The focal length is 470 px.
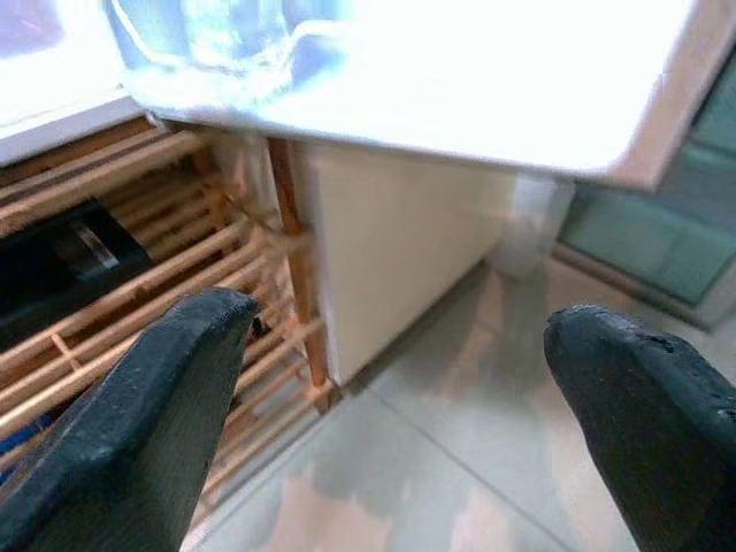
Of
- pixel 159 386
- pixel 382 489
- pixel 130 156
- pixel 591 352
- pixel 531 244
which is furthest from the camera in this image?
pixel 531 244

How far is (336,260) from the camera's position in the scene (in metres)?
0.628

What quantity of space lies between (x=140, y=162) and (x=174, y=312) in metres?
0.381

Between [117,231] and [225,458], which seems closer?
[117,231]

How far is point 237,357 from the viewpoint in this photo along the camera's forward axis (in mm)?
94

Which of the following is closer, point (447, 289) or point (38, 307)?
point (38, 307)

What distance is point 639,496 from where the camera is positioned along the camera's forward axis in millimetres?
76

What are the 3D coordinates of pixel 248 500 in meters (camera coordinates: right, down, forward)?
(-0.201, 0.386, 0.783)

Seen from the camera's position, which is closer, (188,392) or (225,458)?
(188,392)

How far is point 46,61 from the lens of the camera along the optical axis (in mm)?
443

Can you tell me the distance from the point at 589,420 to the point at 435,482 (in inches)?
30.92

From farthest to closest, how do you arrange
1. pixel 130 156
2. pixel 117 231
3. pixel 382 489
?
pixel 382 489 → pixel 117 231 → pixel 130 156

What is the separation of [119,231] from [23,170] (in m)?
0.161

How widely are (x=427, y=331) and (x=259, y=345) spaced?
40.0cm

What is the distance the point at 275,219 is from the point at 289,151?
105 millimetres

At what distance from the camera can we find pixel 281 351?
0.697m

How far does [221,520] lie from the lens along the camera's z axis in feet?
2.509

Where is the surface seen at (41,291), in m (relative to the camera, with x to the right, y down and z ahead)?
(-0.334, 0.020, 0.475)

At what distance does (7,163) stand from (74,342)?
20.2cm

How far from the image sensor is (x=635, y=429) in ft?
0.244

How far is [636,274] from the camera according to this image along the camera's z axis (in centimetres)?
103.2

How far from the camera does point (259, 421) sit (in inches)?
32.26

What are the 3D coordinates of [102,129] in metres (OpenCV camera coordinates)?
(-0.232, -0.125, 0.405)
